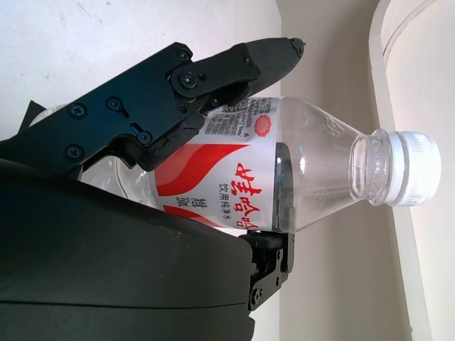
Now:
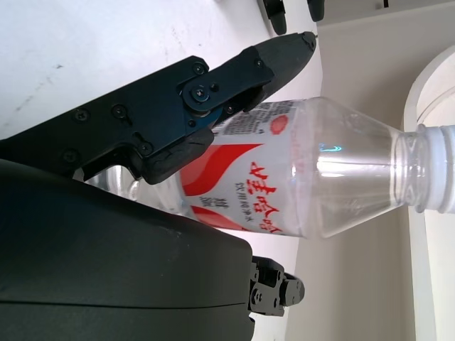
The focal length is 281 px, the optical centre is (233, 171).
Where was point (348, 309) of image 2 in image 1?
[333, 243]
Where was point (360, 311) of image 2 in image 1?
[345, 243]
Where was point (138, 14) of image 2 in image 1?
out of view
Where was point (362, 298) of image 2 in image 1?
[345, 231]
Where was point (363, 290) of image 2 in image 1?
[345, 224]
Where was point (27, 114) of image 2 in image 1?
out of view
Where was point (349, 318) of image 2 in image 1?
[335, 251]
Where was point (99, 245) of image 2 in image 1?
on the gripper
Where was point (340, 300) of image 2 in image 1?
[325, 236]
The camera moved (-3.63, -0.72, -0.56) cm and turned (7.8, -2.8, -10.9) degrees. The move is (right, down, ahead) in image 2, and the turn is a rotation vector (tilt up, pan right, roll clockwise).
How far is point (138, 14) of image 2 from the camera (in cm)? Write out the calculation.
Same point in image 1: out of view, so can't triangulate
Estimated depth ≈ 17.3 cm
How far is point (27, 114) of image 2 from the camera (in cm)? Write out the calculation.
Same point in image 1: out of view, so can't triangulate
Estimated depth ≈ 11.9 cm
